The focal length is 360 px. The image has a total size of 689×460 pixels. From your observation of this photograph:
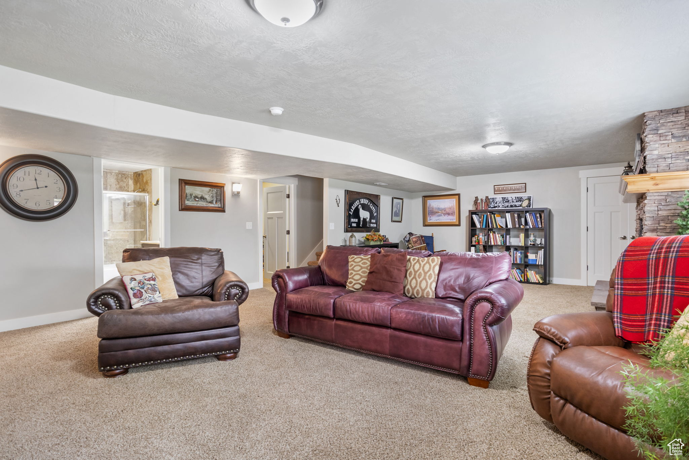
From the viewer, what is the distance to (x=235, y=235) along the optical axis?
240 inches

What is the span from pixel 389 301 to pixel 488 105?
209 centimetres

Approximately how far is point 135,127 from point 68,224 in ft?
6.37

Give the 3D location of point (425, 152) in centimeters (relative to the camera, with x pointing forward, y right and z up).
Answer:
(555, 124, 118)

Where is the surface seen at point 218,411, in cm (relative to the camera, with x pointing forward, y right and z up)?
(214, -74, -107)

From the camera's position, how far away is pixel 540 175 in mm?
7059

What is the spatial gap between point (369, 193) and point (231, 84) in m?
4.52

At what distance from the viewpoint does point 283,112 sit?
362 cm

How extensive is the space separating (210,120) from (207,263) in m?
1.45

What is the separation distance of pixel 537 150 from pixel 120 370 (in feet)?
18.5

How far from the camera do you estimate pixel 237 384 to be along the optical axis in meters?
2.50

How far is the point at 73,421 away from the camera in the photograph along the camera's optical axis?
2023 mm

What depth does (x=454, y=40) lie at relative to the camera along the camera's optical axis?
2.27 metres

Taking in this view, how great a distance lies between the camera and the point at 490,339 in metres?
2.41

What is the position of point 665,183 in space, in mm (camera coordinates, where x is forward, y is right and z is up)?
(3367, 2981, 434)

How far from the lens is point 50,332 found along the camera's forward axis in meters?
3.79

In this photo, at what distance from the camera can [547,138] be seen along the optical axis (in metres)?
4.64

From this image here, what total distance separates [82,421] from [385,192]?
6447 mm

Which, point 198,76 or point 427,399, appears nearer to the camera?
point 427,399

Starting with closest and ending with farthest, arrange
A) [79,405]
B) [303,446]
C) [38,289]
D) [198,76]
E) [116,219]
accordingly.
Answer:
[303,446], [79,405], [198,76], [38,289], [116,219]

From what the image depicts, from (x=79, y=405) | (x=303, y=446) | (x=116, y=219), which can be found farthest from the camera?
(x=116, y=219)

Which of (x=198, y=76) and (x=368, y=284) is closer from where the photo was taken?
(x=198, y=76)

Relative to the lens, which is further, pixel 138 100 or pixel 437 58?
pixel 138 100
